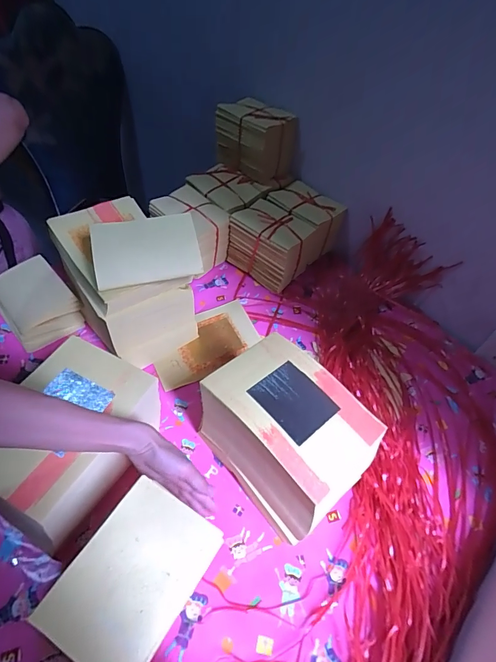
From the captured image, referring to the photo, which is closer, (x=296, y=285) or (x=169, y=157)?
(x=296, y=285)

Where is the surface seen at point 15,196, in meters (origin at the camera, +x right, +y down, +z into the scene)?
(-0.939, -0.544, 1.510)

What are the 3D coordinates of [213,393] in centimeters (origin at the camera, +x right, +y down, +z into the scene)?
(-4.9, 8.8, 52.9)

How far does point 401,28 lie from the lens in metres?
0.758

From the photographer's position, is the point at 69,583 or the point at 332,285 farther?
the point at 332,285

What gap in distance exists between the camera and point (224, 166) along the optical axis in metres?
0.928

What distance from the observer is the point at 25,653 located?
45.7cm

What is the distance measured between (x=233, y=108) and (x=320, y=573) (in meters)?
0.933

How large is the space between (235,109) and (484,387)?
2.673ft

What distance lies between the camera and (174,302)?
0.672 meters

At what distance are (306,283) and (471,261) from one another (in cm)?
33.9

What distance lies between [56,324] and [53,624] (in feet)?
1.635

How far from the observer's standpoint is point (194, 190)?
0.883m

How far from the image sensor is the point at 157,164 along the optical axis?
1.484m

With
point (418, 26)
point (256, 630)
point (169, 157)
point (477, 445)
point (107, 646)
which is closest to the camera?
point (107, 646)

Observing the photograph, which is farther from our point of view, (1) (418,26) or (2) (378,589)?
(1) (418,26)

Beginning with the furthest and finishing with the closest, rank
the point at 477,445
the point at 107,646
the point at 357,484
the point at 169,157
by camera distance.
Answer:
the point at 169,157
the point at 477,445
the point at 357,484
the point at 107,646

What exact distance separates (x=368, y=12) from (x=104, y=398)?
0.810 meters

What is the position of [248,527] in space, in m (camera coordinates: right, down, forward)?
(0.001, 0.300, 0.571)

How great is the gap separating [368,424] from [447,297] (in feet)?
1.374

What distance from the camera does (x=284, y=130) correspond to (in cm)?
85.2

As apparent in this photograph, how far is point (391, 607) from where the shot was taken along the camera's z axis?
50.7cm

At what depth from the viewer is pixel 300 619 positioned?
19.89 inches
